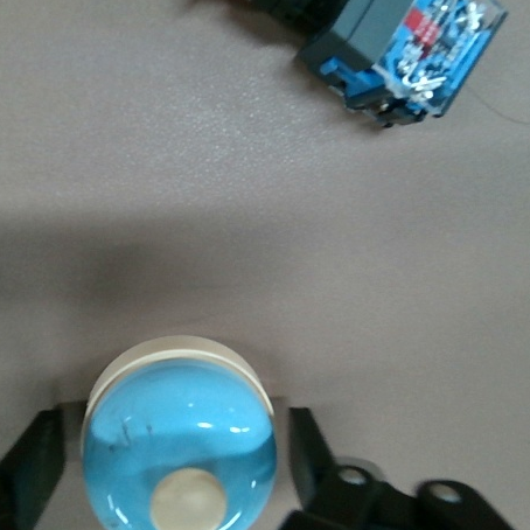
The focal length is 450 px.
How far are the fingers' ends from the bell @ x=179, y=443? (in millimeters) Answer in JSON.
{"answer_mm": 45}
